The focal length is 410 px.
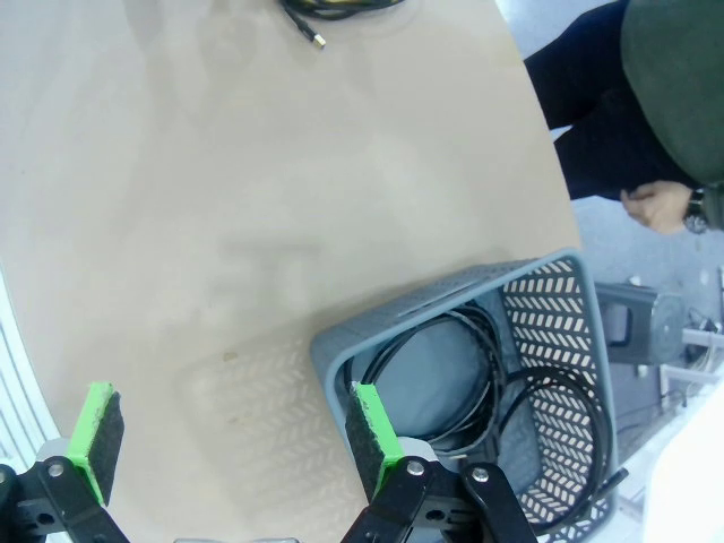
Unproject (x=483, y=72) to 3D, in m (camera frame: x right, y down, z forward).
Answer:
(0.127, -0.216, 0.380)

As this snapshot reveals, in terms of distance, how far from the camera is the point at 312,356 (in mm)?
329

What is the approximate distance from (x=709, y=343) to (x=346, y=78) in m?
1.16

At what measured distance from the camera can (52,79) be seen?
29.1 cm

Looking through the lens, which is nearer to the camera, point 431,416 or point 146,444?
point 146,444

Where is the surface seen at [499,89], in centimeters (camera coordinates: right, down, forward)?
(14.4, -19.9, 38.4)

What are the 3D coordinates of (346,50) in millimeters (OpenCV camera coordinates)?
(-15, -220, 352)

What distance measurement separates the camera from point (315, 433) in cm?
35.6

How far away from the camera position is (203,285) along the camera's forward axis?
33.3cm

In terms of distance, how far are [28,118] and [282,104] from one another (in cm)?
26.7

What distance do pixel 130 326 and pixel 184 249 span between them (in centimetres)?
8.5

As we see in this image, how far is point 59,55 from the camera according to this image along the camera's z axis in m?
0.29

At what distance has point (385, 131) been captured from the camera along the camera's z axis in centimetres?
36.1

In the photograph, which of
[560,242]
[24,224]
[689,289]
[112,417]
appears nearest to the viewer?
[112,417]

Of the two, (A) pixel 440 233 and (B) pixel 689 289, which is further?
(B) pixel 689 289

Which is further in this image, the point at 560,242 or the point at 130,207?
the point at 560,242

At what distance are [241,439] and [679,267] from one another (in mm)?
1587

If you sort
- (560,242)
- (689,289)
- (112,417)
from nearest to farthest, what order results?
(112,417), (560,242), (689,289)

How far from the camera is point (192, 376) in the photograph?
0.33 m

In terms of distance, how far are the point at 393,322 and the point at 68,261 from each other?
0.29 meters

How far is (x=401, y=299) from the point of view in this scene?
0.35m

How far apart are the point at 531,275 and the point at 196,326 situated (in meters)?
0.29

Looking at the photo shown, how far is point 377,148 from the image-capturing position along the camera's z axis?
360 mm
